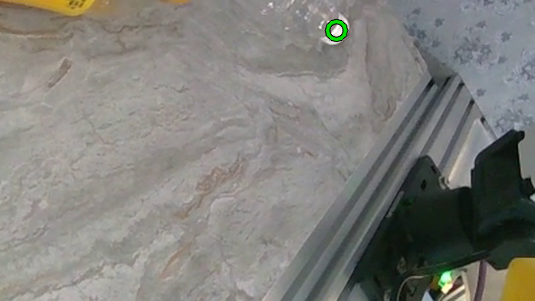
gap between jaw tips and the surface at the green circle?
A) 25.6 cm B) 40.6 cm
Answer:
B) 40.6 cm
